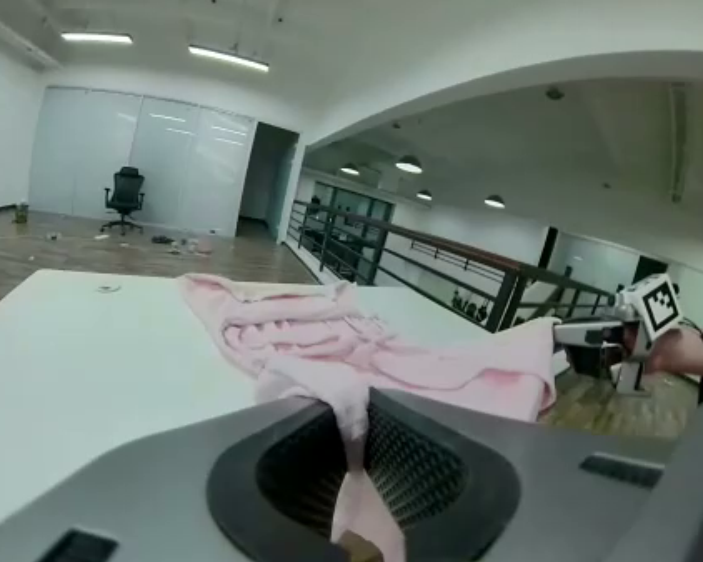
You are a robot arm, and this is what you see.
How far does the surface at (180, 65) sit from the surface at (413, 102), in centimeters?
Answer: 458.2 cm
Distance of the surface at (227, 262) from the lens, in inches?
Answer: 125.8 in
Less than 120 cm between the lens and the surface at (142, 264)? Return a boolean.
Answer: false
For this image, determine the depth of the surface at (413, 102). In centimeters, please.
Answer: 205.1 cm
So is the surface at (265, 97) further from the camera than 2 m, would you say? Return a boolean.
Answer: true
